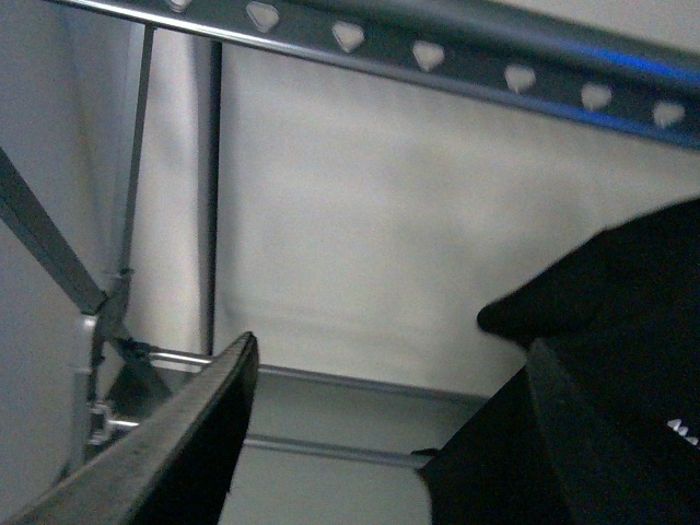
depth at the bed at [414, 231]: not in this picture
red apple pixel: not in the image
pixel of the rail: [438, 49]
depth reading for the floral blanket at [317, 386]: not visible
